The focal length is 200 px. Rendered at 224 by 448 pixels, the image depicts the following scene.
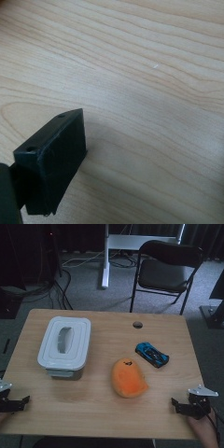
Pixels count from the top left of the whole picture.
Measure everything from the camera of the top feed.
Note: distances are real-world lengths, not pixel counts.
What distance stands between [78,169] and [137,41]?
0.089m

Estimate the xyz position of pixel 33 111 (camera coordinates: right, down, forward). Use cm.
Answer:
(-4.3, 0.0, 12.1)

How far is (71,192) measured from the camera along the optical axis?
0.097 m

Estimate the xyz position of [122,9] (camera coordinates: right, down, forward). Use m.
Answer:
(0.008, -0.077, 0.153)

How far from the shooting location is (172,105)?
109 millimetres

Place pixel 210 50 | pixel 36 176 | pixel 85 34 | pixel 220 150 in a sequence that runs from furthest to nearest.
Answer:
pixel 85 34 > pixel 210 50 > pixel 220 150 > pixel 36 176

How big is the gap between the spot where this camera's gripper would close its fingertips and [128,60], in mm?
47

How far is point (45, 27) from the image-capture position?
0.154 m

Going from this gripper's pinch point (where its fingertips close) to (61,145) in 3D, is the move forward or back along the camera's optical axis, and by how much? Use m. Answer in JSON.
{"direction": "back", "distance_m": 0.036}

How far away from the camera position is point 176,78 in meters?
0.117

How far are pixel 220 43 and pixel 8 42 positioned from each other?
0.144m

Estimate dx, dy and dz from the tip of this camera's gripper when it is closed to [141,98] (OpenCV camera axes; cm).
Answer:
(-1.0, -1.4, 0.5)

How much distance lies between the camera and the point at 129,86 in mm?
120

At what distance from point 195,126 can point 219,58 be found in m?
0.052

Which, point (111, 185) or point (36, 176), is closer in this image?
point (36, 176)

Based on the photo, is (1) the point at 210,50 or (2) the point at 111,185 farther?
(1) the point at 210,50

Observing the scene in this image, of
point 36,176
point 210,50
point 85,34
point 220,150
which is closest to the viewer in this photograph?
point 36,176

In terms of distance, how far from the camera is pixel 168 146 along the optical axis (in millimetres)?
99

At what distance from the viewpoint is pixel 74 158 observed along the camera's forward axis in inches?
3.24

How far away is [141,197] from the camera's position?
0.091 meters

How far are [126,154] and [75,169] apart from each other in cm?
2.7

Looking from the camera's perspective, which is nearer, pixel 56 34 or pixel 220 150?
pixel 220 150

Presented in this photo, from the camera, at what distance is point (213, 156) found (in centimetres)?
9.3

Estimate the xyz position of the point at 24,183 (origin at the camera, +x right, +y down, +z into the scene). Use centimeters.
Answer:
(-2.6, 2.2, 6.6)

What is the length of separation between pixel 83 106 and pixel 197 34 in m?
0.091

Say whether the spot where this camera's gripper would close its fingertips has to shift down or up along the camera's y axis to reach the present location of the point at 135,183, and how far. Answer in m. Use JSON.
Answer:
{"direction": "down", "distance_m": 0.027}

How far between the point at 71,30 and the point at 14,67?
45mm
